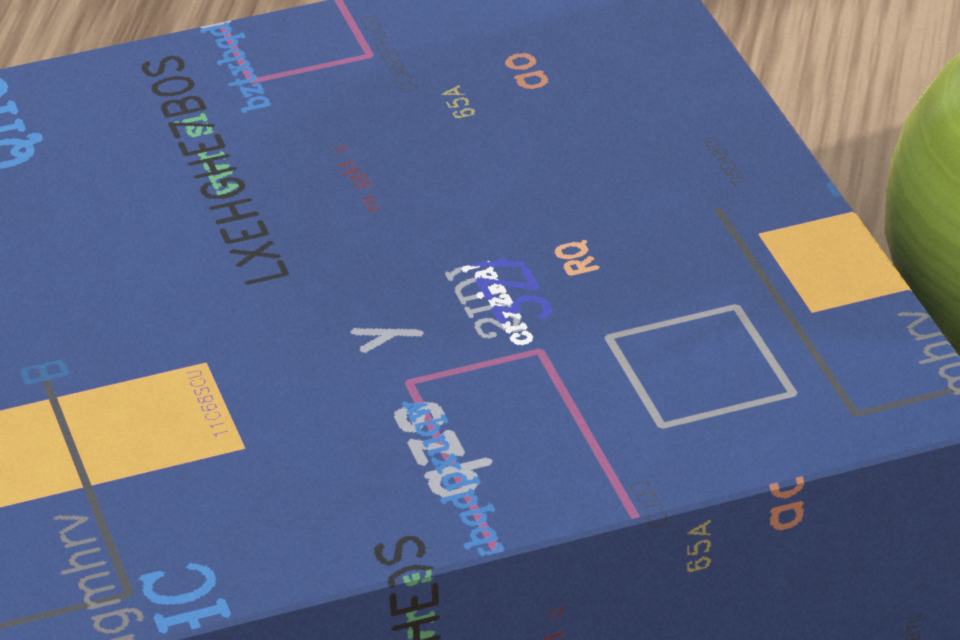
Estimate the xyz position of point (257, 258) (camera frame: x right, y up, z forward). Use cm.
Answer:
(-4.2, 1.2, 69.0)

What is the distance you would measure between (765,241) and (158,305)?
0.116 m

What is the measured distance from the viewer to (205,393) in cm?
65.8

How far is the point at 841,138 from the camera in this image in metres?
0.806

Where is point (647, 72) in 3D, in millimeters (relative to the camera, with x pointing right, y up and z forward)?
(34, 50, 735)

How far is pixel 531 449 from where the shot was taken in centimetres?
64.2

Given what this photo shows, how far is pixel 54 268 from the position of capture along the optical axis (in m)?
0.689

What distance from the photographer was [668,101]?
0.726 m

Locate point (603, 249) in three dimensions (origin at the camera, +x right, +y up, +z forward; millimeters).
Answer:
(23, 13, 688)

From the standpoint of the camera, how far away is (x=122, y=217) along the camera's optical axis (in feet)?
2.302

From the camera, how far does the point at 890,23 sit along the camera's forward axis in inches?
33.13

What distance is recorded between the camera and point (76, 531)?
629 mm

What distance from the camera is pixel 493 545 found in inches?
24.49

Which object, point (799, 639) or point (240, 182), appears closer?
point (799, 639)

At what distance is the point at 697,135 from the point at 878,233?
0.076m

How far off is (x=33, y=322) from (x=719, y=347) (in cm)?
12.8

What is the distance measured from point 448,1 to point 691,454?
0.156 metres

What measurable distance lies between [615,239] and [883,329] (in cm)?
5.7

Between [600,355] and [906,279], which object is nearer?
[600,355]

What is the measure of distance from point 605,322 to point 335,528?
0.074 meters
